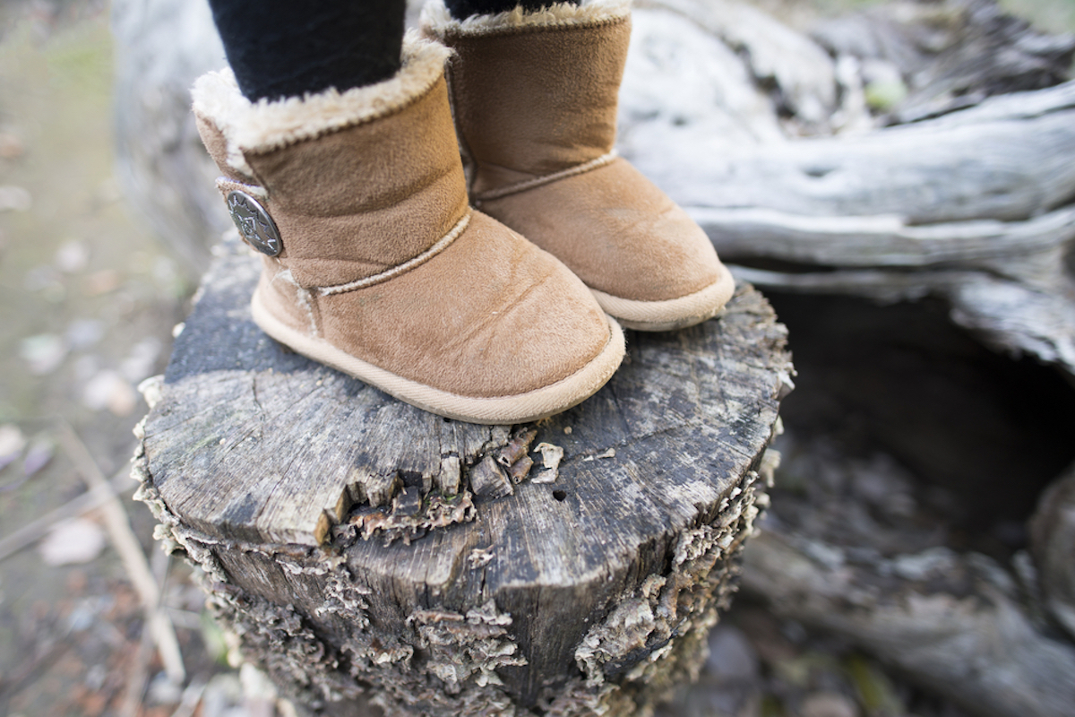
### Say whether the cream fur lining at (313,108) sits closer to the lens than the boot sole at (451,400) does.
Yep.

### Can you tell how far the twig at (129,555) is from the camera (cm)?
57.3 centimetres.

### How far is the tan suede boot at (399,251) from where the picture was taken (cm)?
30.5 centimetres.

